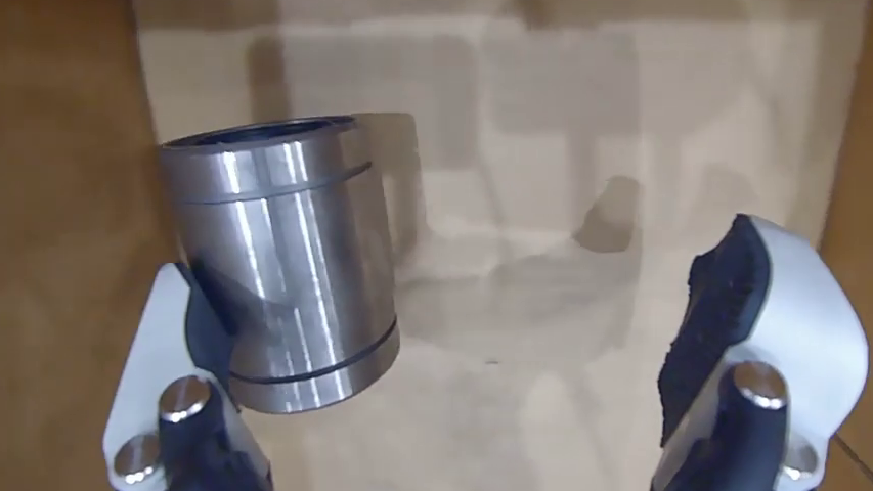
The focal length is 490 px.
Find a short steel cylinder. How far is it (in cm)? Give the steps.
Position in the image: (278, 265)
Endpoints: (210, 283), (391, 239)
Apparent size = √((391 - 210)² + (283 - 239)²) = 186 px
Physical size ≈ 4.1 cm
Depth = focal length × physical size / apparent size = 490 × 4.1 / 186 = 10.8 cm
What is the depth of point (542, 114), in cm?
14.5
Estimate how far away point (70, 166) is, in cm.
12.8
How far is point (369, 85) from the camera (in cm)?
14.4
